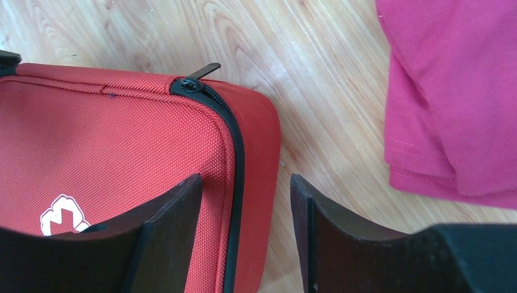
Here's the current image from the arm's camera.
Would the tool's pointing direction hit within 20 millimeters of the black zip slider seen at (191, 83)? (yes/no)
No

Give me the side offset to the pink cloth seen at (451, 129), measured from the fingertips.
128 millimeters right

How far forward must the end effector still travel before its fingertips draw even with the pink cloth seen at (451, 129)?
~31 millimeters

